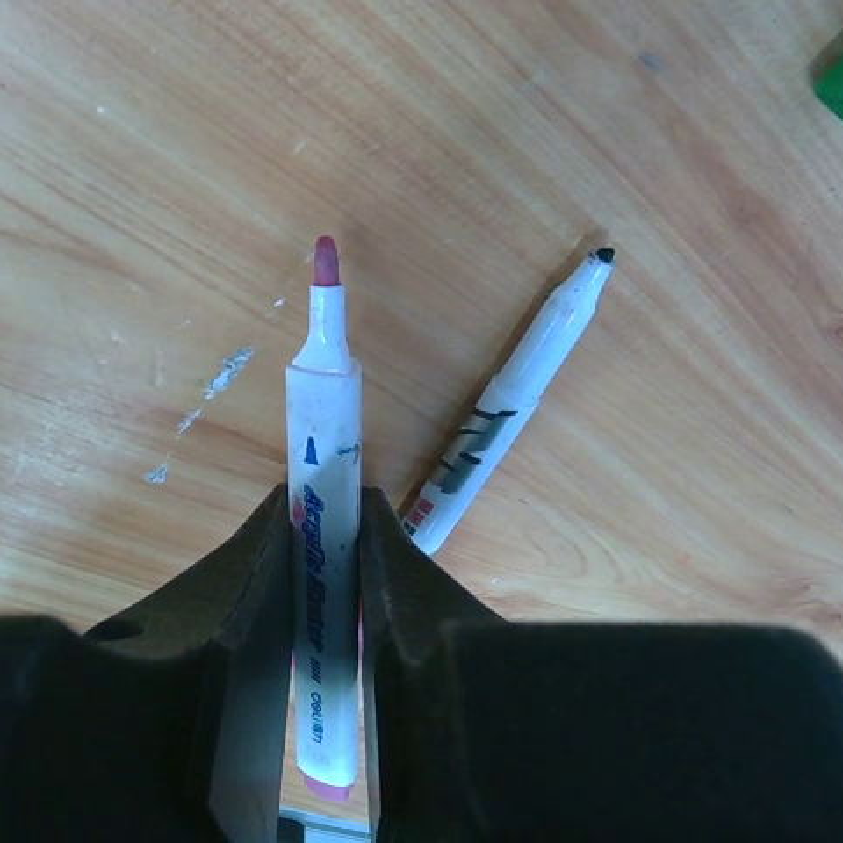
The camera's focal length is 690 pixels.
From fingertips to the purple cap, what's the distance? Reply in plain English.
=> The purple cap is 6cm away.
